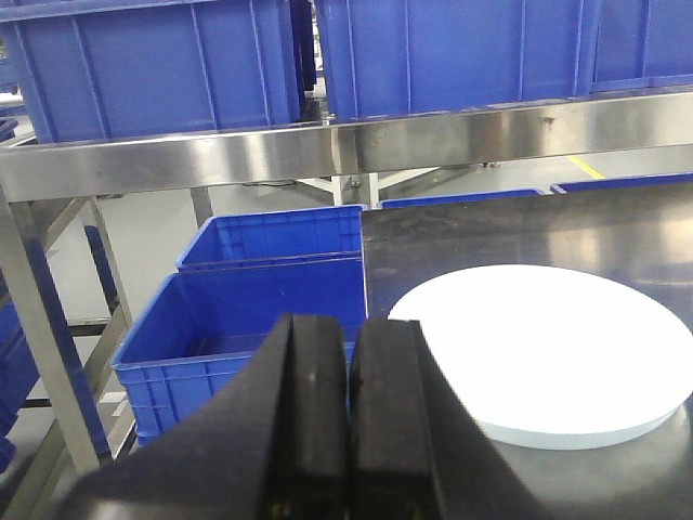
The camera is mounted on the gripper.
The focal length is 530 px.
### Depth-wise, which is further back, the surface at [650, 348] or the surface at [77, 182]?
The surface at [77, 182]

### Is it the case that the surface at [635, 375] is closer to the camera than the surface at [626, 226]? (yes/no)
Yes

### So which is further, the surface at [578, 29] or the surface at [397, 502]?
The surface at [578, 29]

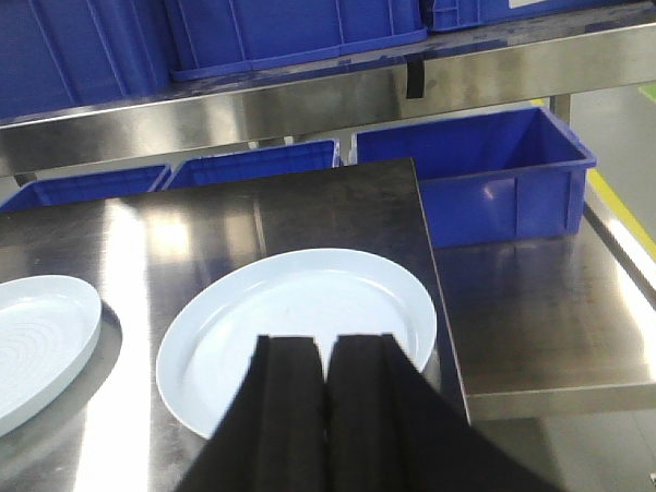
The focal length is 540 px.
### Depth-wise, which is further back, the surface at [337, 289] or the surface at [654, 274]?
The surface at [654, 274]

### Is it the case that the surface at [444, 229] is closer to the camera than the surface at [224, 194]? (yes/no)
No

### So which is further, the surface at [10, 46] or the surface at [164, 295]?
The surface at [10, 46]

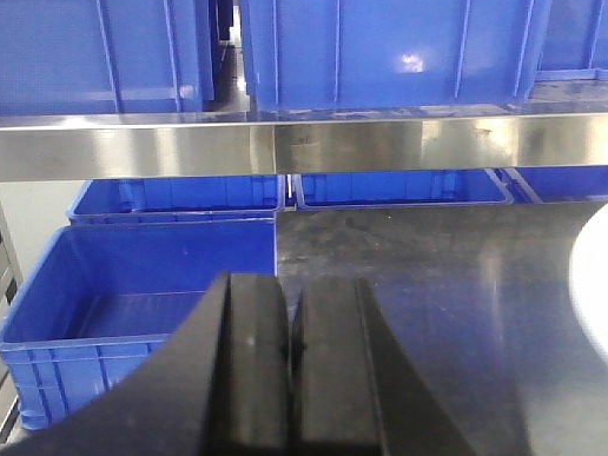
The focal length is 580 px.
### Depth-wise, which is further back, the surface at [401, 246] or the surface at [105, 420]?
The surface at [401, 246]

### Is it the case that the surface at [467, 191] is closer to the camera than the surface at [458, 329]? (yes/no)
No

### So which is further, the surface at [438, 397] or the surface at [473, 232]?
The surface at [473, 232]

